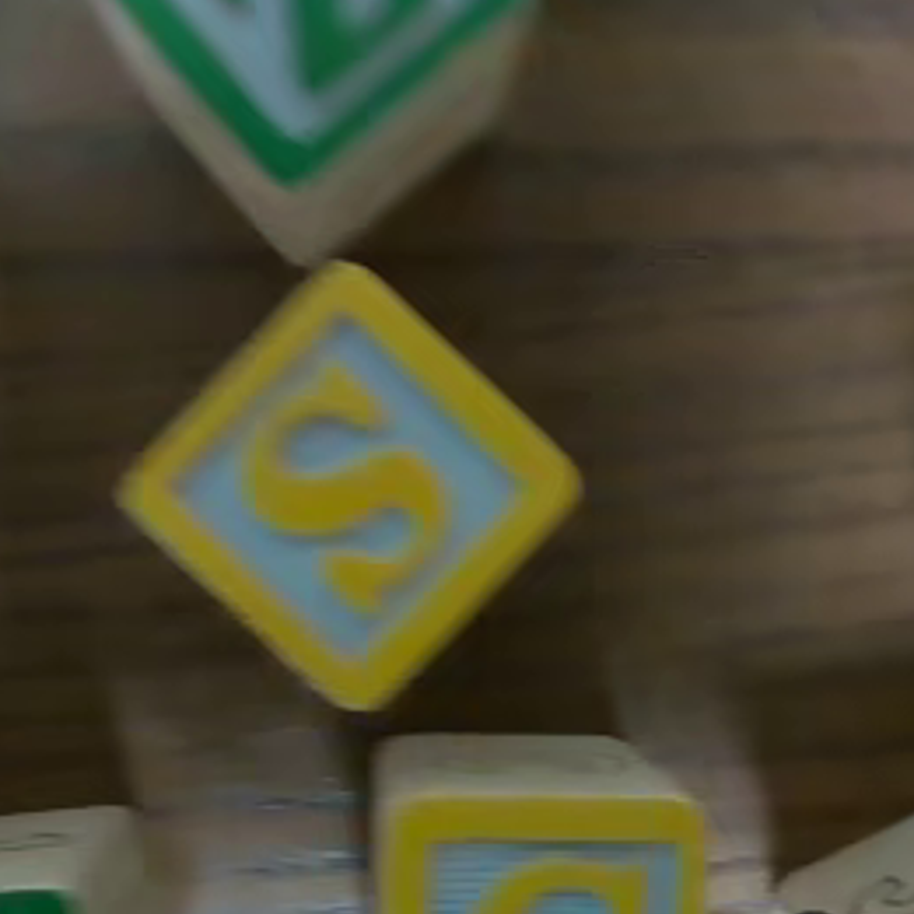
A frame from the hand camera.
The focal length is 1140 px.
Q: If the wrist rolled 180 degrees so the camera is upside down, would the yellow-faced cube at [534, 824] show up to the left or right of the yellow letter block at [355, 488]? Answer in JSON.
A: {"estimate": "left"}
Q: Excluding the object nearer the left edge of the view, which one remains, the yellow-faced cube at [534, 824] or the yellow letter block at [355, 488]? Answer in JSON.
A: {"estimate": "the yellow-faced cube"}
